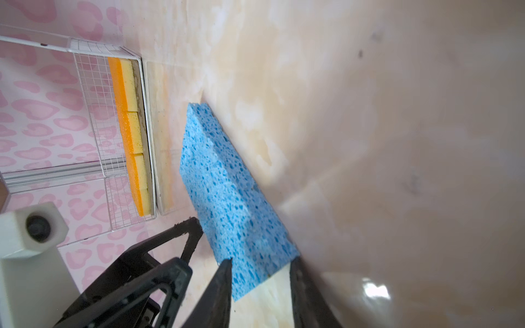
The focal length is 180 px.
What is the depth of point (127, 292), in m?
0.100
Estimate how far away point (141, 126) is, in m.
0.319
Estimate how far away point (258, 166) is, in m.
0.107
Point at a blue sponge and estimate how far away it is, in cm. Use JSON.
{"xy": [245, 230], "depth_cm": 10.4}
